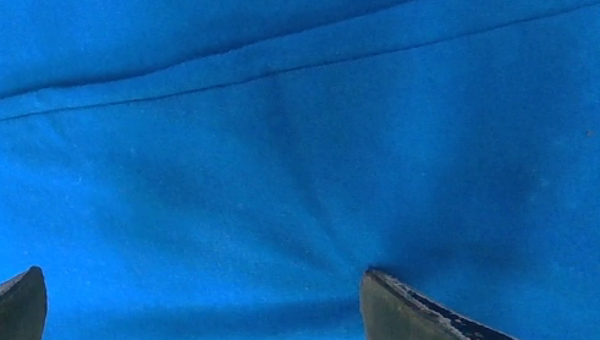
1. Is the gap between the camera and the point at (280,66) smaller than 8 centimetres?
No
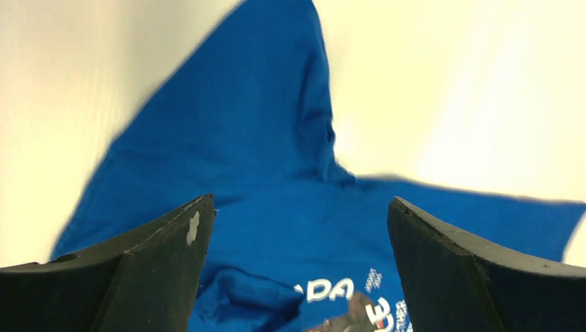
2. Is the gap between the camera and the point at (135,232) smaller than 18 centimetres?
Yes
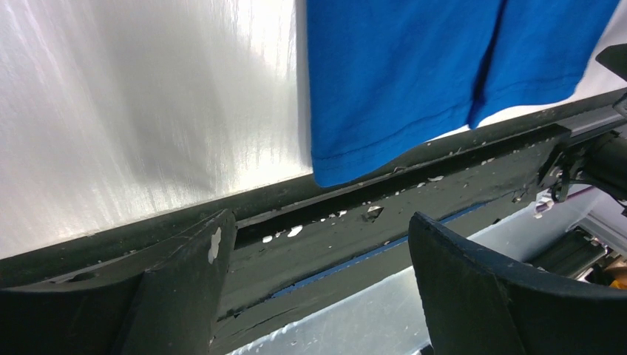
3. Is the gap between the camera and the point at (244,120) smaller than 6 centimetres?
No
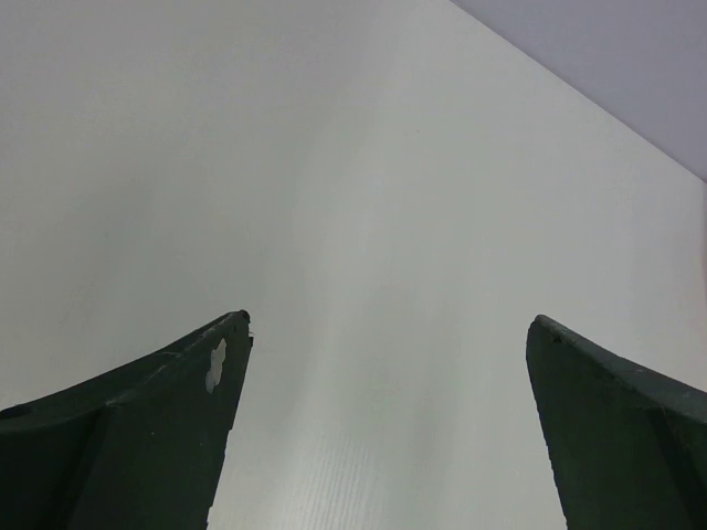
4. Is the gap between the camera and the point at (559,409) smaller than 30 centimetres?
Yes
